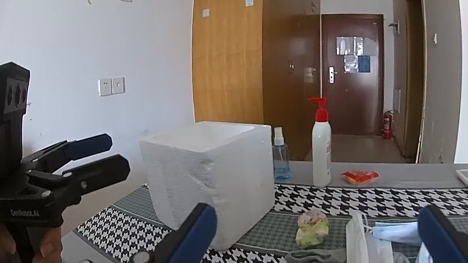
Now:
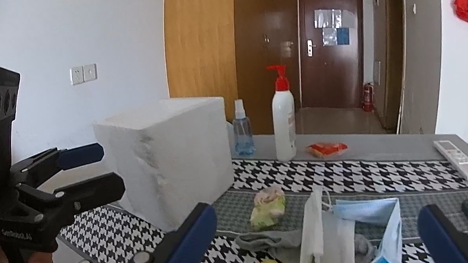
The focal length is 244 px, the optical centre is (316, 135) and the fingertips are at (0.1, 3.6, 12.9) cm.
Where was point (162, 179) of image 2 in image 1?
[218, 199]
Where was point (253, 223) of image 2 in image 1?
[300, 243]
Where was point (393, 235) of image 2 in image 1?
[426, 253]
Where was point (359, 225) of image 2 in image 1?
[395, 244]
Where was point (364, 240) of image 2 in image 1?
[402, 257]
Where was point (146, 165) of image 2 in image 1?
[202, 185]
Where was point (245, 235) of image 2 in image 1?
[296, 253]
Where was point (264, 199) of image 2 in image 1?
[307, 221]
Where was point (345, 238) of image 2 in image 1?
[384, 255]
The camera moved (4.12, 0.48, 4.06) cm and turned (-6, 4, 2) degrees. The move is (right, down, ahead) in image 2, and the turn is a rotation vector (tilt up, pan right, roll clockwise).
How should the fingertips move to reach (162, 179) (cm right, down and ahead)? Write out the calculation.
Same point in image 1: (218, 199)
Lens distortion: too large to triangulate
Estimated depth ≈ 25.6 cm
Right of the camera ≈ -19.2 cm
Down from the camera ≈ 5.5 cm
Offset = (right, down, depth) - fingertips = (-19.2, 5.5, 25.6) - (0.1, 3.6, 12.9) = (-19.3, 1.9, 12.7) cm
Is that point where the fingertips would close? no
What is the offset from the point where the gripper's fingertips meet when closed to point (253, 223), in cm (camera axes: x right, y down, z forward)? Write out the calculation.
Same point in image 1: (300, 243)
Lens distortion: too large to triangulate
Estimated depth ≈ 30.5 cm
Right of the camera ≈ -8.5 cm
Down from the camera ≈ 11.9 cm
Offset = (right, down, depth) - fingertips = (-8.5, 11.9, 30.5) - (0.1, 3.6, 12.9) = (-8.6, 8.3, 17.6) cm
Is that point where the fingertips would close? no
